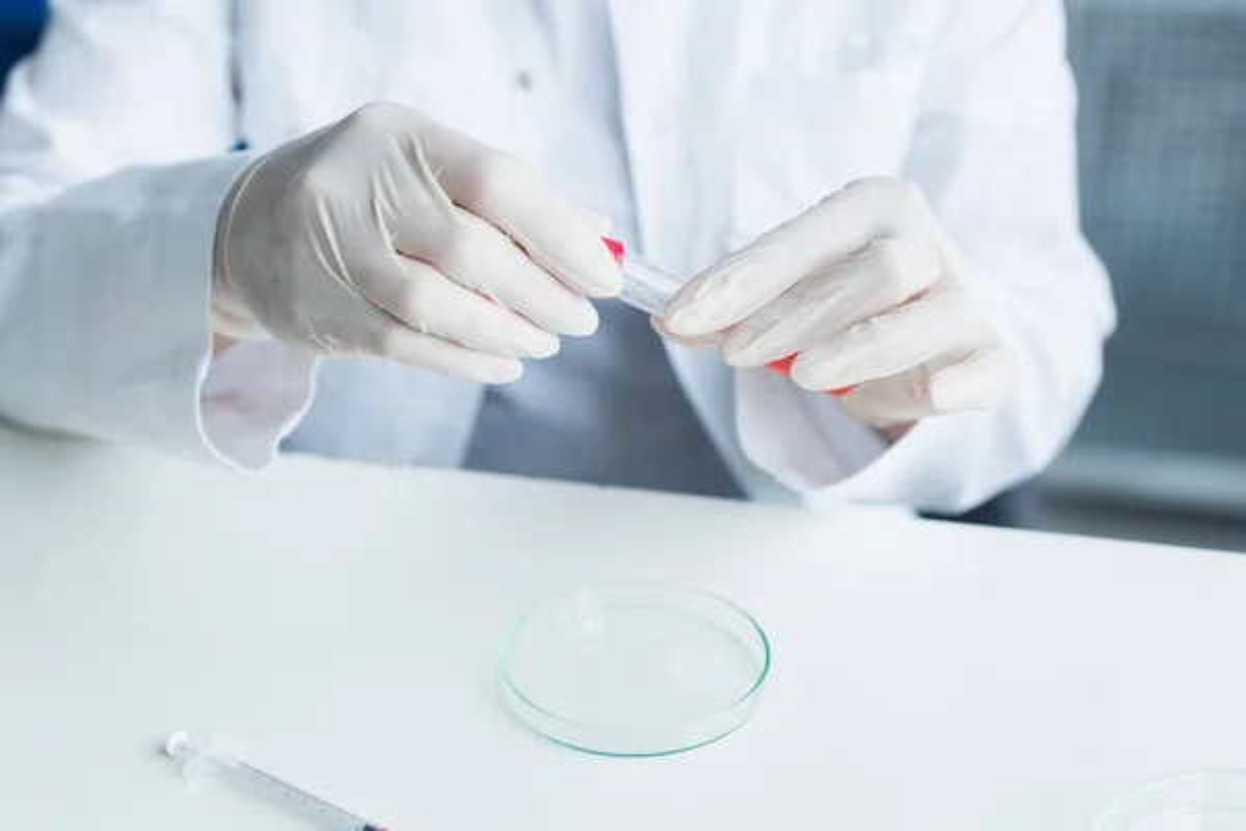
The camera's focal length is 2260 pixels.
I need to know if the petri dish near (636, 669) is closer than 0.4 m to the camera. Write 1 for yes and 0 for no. 0
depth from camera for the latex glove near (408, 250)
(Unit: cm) Around 85.2 cm
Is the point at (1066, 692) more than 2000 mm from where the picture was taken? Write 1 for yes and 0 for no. 0
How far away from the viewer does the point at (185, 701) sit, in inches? Around 31.6 in
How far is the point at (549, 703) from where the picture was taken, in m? Around 0.800 m
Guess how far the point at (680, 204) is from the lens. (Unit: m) Around 1.055 m
